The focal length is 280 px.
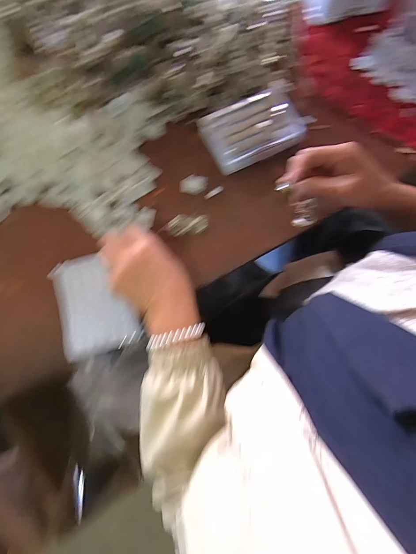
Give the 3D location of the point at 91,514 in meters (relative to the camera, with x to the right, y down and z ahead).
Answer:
(-0.323, 0.661, 0.770)

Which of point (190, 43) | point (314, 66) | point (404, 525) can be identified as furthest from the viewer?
point (314, 66)

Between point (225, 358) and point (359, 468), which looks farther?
point (225, 358)

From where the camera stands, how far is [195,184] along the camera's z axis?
1.422 feet

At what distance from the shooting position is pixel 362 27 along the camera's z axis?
0.483 metres

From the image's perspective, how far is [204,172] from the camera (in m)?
0.442

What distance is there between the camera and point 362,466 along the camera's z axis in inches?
6.31

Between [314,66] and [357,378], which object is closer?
[357,378]

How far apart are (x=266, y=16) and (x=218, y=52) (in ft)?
0.453

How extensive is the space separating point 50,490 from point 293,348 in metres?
0.905

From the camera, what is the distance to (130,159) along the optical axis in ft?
1.448

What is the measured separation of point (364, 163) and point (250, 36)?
0.998ft

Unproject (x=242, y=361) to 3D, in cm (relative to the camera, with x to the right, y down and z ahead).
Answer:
(5.6, 13.7, 45.1)

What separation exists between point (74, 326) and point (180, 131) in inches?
14.08

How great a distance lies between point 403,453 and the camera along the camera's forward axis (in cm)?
15.4

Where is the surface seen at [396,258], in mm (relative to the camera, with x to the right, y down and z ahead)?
(210, -21, 309)

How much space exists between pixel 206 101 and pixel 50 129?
24.6 cm

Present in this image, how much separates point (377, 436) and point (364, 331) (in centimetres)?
8.4

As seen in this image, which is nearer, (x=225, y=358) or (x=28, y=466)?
(x=225, y=358)

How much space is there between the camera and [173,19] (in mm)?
440

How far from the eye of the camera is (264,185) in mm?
449

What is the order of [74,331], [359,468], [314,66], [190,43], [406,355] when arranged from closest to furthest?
[359,468]
[406,355]
[74,331]
[190,43]
[314,66]

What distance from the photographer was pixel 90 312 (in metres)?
0.383
